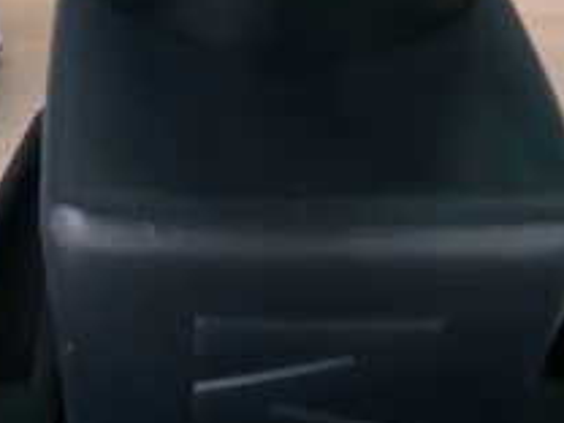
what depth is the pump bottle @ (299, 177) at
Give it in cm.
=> 6.1 cm
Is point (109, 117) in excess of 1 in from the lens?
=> yes
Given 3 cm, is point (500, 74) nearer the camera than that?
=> no
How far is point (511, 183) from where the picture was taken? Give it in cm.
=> 6.3 cm
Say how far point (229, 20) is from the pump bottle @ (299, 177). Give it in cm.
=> 1.5 cm
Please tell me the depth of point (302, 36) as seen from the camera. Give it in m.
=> 0.068 m
